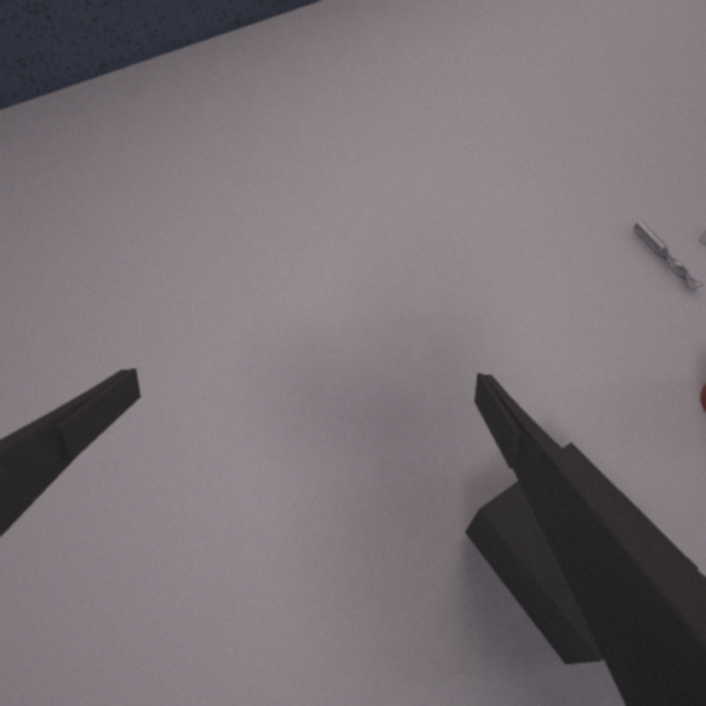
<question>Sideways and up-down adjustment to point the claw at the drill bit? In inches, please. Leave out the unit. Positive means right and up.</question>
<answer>(10, 0)</answer>
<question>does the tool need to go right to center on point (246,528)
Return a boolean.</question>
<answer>False</answer>
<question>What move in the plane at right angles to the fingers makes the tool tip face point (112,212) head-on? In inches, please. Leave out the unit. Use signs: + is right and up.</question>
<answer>(-8, 1)</answer>
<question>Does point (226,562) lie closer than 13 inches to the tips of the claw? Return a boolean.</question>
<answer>True</answer>
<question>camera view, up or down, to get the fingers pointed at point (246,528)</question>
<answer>down</answer>
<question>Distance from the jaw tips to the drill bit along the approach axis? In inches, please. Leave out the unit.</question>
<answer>9</answer>
